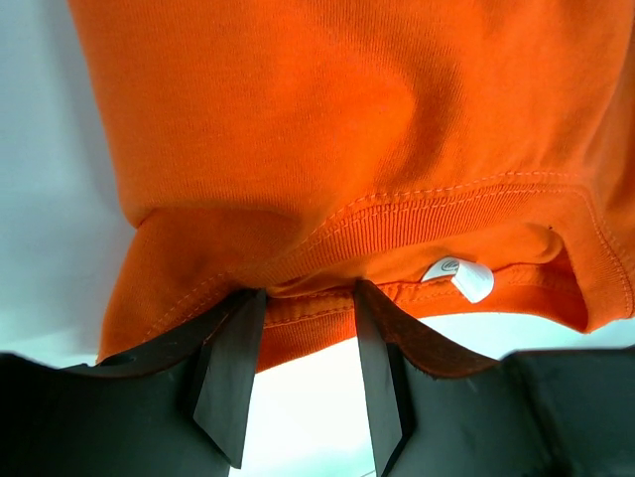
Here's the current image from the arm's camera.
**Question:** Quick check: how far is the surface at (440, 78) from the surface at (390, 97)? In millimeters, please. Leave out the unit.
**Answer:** 14

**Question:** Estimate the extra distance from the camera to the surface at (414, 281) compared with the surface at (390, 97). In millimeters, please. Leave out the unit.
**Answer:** 56

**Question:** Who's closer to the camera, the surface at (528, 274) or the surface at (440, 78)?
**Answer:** surface at (440, 78)

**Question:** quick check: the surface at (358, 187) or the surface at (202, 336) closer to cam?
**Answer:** surface at (202, 336)

